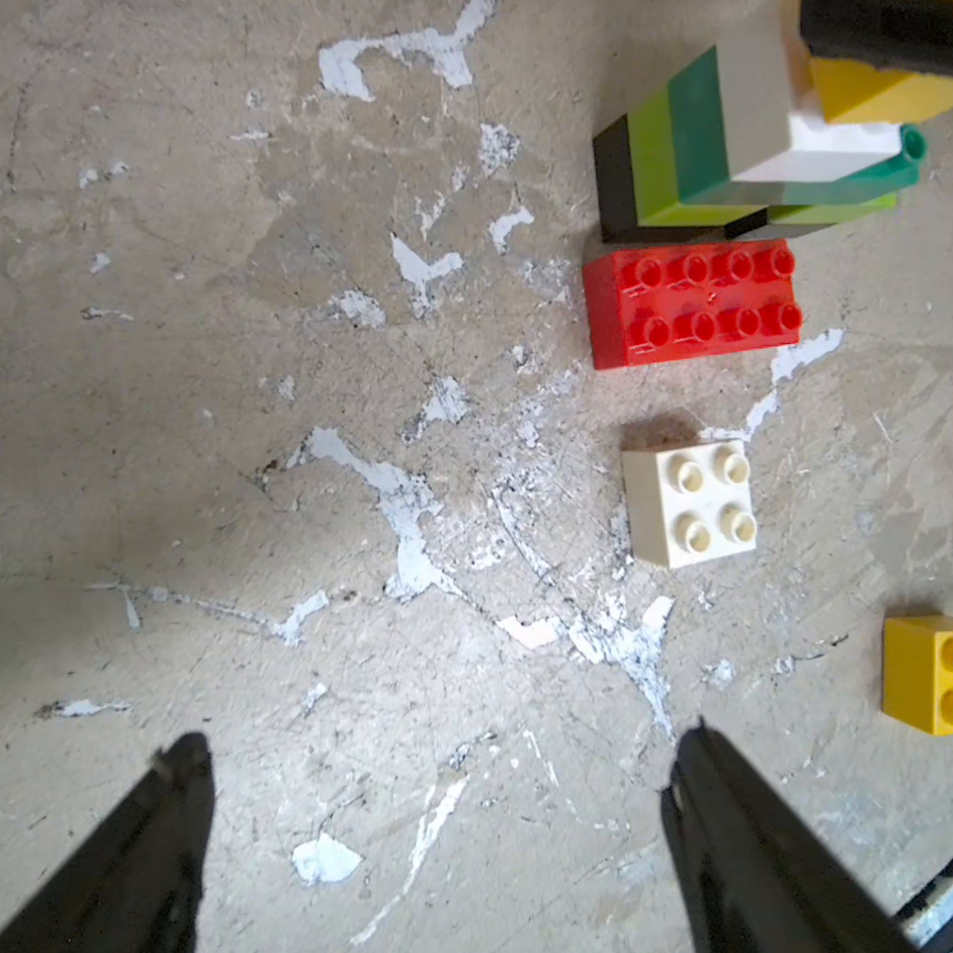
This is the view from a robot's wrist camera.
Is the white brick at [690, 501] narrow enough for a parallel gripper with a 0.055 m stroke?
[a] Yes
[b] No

a

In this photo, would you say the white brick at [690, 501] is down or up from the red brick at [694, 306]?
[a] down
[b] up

a

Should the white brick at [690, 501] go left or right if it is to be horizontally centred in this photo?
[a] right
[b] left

b

